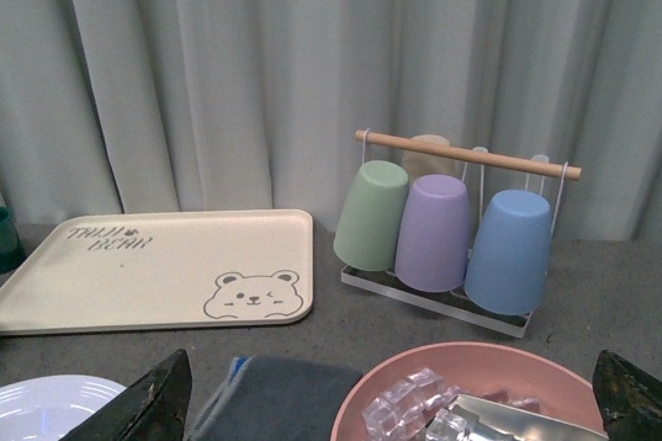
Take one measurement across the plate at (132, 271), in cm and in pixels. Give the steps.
Physical size ≈ 38.7 cm
Opposite edges: (10, 277), (312, 264)
Size in pixels = √((312 - 10)² + (277 - 264)²) = 302 px
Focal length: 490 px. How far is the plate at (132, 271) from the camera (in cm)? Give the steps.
Distance from the camera = focal length × physical size / size in pixels = 490 × 38.7 / 302 = 62.8 cm
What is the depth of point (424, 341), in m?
0.54
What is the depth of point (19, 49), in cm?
61.6
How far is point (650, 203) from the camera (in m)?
0.73
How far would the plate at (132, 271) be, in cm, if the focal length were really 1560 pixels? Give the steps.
Distance from the camera = focal length × physical size / size in pixels = 1560 × 38.7 / 302 = 199.9 cm
